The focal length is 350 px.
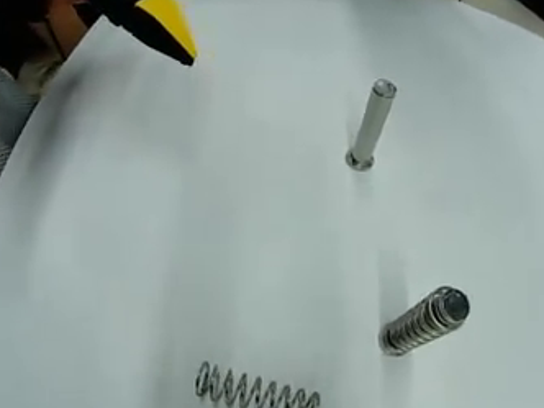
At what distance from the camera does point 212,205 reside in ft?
0.600

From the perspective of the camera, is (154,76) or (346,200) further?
(154,76)

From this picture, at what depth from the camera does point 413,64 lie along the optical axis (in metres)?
0.276

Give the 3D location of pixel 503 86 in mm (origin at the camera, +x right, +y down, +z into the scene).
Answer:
(230, -134, 283)

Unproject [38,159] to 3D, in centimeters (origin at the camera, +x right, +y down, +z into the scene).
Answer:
(-16.2, -4.0, 20.4)

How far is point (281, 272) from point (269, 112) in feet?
0.369

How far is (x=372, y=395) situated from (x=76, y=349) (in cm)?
14.2

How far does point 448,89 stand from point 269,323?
0.244m

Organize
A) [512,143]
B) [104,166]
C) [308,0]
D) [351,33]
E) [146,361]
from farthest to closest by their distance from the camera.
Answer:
[308,0], [351,33], [512,143], [104,166], [146,361]

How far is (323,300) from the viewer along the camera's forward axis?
156 millimetres

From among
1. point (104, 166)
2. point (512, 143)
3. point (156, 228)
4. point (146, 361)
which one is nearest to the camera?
point (146, 361)

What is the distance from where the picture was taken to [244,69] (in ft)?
0.830

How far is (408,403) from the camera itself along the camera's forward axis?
129mm

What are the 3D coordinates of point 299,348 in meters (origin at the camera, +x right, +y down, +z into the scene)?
(0.012, 0.063, 0.143)

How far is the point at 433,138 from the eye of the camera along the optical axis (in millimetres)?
223

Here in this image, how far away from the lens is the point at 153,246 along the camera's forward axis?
169 mm

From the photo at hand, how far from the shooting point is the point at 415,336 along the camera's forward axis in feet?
0.393

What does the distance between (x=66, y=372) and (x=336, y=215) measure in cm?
16.0

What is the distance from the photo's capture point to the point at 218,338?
14.4 cm

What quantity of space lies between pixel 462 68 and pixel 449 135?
0.120m

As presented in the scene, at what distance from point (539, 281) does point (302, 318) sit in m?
0.155

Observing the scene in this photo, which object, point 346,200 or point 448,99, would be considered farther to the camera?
point 448,99
